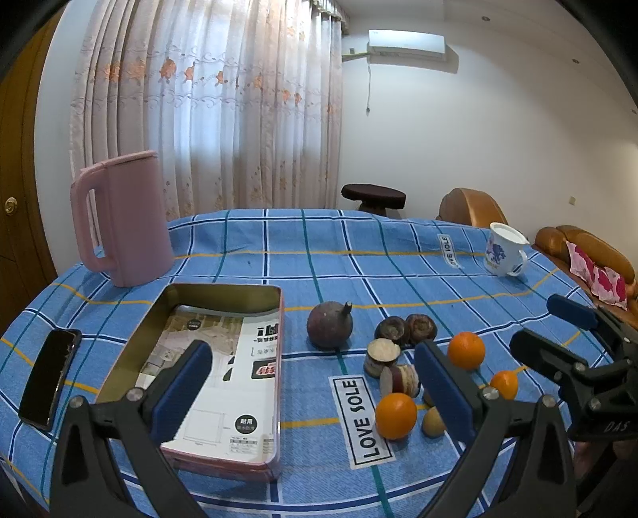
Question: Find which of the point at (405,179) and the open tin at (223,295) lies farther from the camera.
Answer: point at (405,179)

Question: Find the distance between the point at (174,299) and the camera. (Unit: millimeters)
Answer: 275

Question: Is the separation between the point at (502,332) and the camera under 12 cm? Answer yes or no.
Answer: no

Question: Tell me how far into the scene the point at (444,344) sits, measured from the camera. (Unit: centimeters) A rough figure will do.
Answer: 26

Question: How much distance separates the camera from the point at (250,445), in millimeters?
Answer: 153

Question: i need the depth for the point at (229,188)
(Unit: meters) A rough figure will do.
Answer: 1.28

